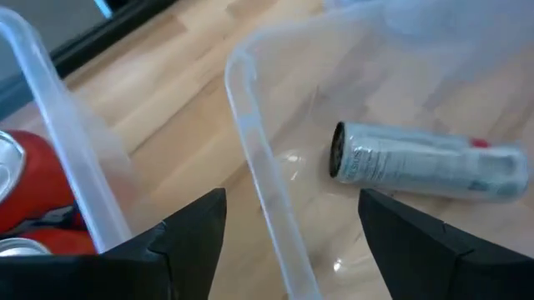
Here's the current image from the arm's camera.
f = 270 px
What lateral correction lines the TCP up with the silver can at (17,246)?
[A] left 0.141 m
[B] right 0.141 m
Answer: A
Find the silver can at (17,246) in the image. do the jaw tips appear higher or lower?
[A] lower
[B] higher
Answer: B
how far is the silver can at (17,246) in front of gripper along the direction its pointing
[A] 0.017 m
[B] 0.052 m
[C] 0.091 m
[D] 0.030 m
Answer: A
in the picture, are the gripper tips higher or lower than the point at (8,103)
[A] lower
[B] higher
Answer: A
